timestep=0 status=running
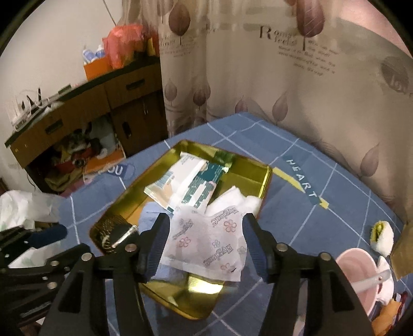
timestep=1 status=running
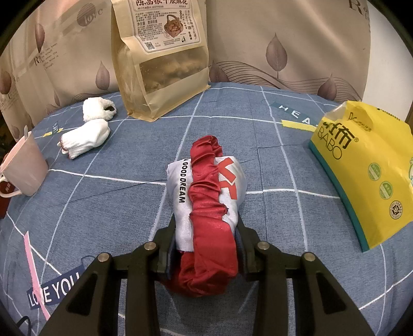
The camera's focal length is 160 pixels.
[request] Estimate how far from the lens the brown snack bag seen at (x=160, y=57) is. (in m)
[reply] About 0.18 m.
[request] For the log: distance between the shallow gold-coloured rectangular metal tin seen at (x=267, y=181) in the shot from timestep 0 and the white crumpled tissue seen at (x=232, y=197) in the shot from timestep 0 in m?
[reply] About 0.06 m.
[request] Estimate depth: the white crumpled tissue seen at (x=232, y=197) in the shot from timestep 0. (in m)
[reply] About 0.22 m.
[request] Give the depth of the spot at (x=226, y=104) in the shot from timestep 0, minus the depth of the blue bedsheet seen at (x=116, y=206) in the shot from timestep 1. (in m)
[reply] 0.38 m.
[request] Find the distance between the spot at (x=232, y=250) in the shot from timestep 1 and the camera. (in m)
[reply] About 0.08 m.
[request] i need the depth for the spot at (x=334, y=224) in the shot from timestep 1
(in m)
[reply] About 0.11 m.
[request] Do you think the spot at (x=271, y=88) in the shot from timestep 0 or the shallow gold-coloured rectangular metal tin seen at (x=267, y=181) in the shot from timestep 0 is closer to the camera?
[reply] The shallow gold-coloured rectangular metal tin seen at (x=267, y=181) in the shot from timestep 0.
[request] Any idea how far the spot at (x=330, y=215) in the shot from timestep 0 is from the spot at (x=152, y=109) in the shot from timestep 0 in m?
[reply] About 0.84 m.
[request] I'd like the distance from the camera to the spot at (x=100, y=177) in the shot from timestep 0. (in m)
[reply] About 0.29 m.
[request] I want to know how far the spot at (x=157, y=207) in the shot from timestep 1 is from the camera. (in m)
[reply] About 0.13 m.
